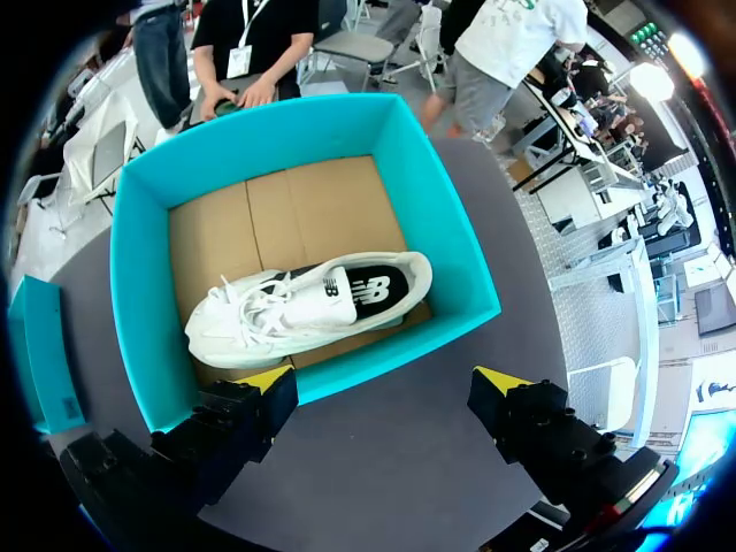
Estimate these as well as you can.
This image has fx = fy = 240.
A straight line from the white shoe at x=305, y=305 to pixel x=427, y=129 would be 169 centimeters long.
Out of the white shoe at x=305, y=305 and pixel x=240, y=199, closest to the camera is the white shoe at x=305, y=305.
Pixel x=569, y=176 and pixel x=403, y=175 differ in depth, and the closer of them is pixel x=403, y=175.
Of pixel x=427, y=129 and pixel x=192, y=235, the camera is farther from pixel x=427, y=129.
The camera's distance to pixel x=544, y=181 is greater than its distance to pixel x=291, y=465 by 128 centimeters.
